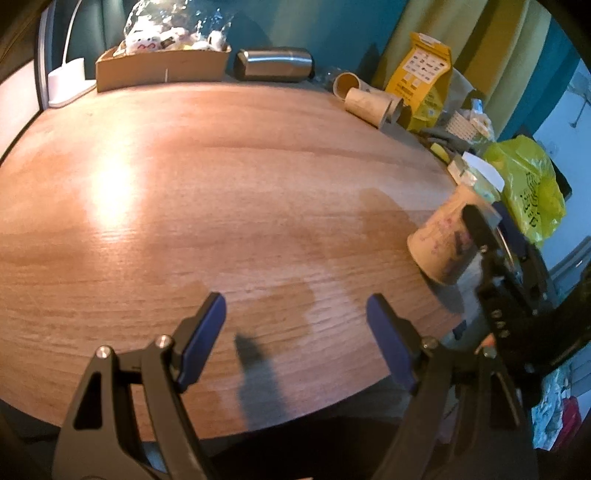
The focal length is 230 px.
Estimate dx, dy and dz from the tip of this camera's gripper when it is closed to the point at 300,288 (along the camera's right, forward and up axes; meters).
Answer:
(0.005, 0.025, 0.000)

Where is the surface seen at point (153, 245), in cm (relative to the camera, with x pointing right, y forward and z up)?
(-9.9, 13.7, -0.4)

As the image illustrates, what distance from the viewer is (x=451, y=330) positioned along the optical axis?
0.174 meters

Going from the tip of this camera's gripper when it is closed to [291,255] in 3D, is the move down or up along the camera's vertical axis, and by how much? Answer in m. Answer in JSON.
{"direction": "up", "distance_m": 0.023}

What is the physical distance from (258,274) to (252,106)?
271 mm

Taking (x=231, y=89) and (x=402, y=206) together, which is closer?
(x=402, y=206)

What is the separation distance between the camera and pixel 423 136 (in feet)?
1.456

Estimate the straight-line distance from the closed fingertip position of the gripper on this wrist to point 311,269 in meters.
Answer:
0.041

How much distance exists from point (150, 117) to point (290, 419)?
33.8cm

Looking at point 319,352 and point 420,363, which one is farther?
point 319,352

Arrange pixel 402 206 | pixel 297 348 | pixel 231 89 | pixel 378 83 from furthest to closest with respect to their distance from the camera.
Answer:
1. pixel 378 83
2. pixel 231 89
3. pixel 402 206
4. pixel 297 348

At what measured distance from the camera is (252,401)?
0.104 m

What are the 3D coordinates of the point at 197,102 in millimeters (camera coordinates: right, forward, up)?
(-141, 265, 198)

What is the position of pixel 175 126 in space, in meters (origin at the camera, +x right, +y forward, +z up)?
(-0.142, 0.220, 0.135)

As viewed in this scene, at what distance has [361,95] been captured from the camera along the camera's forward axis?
1.176 ft

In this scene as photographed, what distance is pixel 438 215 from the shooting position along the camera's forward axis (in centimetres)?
17.8

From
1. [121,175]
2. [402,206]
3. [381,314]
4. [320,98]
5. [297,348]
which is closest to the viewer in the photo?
[381,314]

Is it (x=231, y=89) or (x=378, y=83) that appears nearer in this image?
(x=231, y=89)

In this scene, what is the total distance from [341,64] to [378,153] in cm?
35.3

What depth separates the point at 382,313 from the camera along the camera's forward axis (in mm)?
97

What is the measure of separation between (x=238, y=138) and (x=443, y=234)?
0.235 metres

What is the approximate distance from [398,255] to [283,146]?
177 millimetres

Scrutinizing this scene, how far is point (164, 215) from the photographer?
0.153m

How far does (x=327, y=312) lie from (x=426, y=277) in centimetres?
12.4

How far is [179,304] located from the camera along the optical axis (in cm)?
12.3

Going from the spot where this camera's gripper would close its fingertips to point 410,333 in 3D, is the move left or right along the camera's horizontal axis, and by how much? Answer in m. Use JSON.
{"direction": "right", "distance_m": 0.049}

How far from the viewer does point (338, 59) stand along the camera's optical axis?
44.3cm
